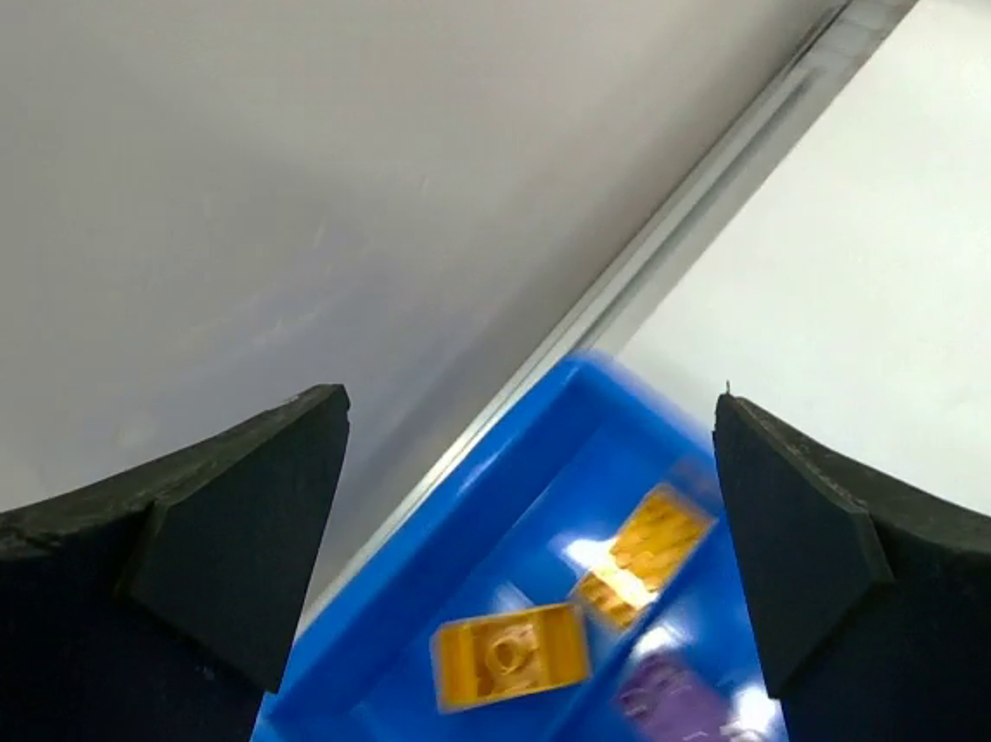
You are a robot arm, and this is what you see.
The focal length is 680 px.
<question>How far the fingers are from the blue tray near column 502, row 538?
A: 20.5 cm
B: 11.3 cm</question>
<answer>A</answer>
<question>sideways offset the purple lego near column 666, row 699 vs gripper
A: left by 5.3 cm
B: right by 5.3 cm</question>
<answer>B</answer>
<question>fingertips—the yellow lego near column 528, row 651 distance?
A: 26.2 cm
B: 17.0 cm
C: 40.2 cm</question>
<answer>B</answer>
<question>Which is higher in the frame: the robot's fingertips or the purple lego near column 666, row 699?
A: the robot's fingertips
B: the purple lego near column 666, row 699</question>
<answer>A</answer>
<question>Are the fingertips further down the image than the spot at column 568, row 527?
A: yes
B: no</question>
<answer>B</answer>
